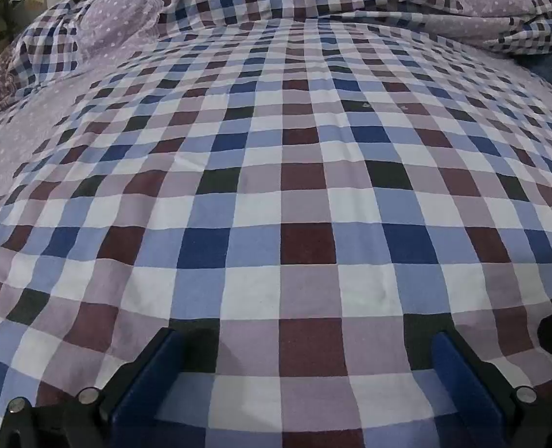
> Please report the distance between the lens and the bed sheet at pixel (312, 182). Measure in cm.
16.3 cm
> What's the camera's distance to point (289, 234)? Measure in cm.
13.9 cm
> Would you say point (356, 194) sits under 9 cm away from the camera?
no
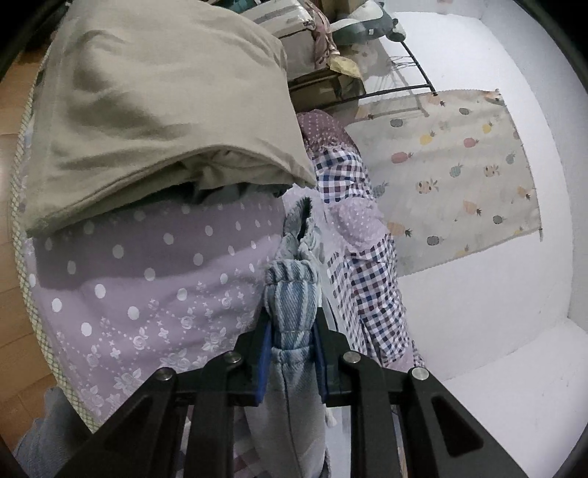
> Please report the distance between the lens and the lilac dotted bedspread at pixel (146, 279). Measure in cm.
13.0 cm
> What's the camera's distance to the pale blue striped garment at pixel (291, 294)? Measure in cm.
10.9 cm
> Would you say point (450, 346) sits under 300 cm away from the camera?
yes
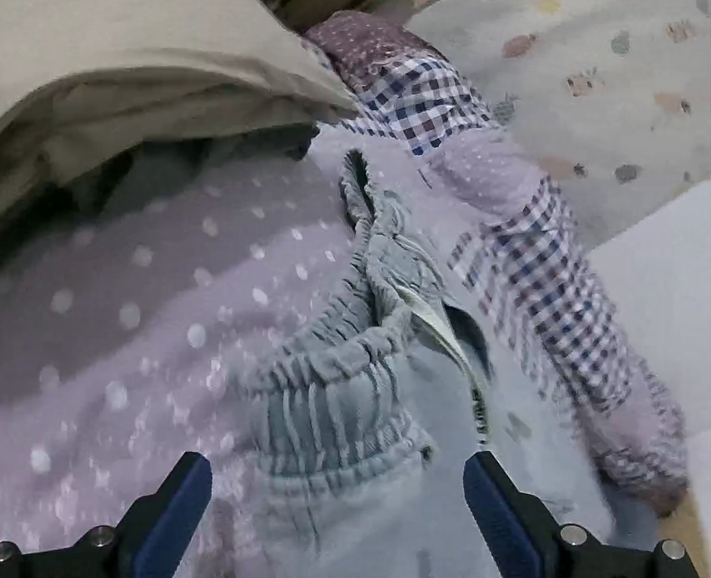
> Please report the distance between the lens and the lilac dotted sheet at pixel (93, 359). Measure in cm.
11.4 cm
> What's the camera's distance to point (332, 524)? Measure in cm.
13.5 cm
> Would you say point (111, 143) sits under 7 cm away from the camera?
no
